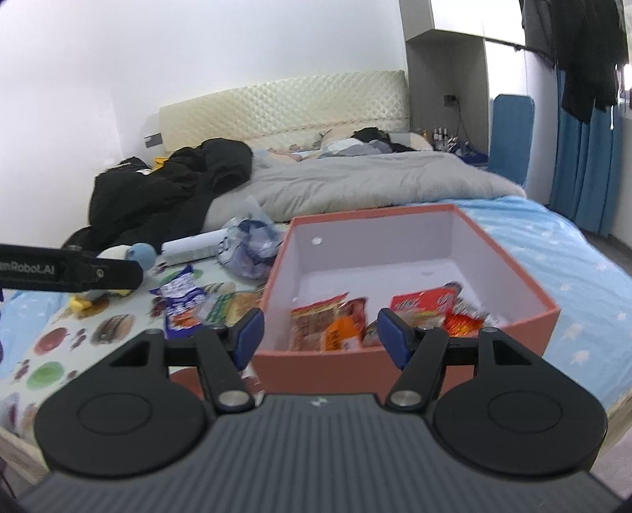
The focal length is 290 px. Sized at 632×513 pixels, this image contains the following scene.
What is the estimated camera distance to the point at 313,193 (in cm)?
82.8

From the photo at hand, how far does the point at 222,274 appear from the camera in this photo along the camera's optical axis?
59.4 cm

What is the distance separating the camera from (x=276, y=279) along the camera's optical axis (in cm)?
36.2

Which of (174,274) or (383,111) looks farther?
(383,111)

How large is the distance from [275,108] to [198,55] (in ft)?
2.46

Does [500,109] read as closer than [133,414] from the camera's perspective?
No

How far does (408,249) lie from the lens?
53.9 cm

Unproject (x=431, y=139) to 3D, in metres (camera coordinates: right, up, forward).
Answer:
(0.810, 0.770, 1.930)

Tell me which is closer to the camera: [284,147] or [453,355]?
[453,355]

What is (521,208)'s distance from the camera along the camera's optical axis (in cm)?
68.9

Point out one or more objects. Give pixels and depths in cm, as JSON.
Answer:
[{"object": "blue-and-white snack packet", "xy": [179, 302], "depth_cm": 48.8}, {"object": "green-edged snack packet", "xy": [227, 305], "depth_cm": 49.1}, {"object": "salmon-pink open box", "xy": [514, 276], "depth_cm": 29.5}]

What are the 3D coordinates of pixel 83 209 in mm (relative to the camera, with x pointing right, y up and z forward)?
(-1573, 233, 1464)

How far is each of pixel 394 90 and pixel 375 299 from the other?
1.82 meters

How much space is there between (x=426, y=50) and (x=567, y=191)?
1471mm

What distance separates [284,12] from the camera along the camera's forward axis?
1577 millimetres

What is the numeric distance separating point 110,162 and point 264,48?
4.737 ft

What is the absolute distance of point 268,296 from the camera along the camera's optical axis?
0.32m

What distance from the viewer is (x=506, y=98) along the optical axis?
4.249 feet
